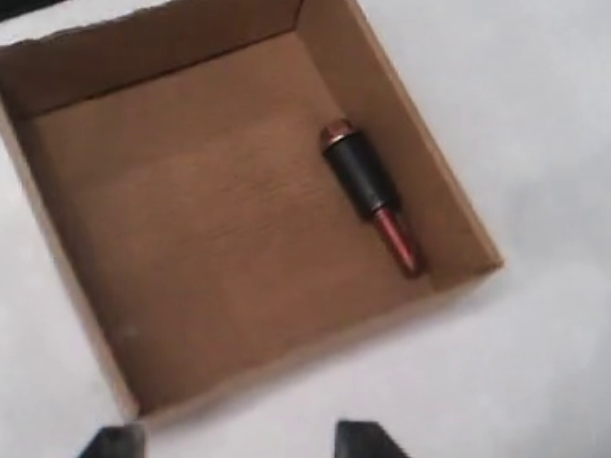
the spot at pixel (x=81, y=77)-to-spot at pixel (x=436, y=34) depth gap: 2.3 in
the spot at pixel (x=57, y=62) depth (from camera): 13.1 in
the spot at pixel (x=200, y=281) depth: 13.5 in
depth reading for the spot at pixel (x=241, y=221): 14.0 in
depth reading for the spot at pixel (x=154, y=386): 12.8 in
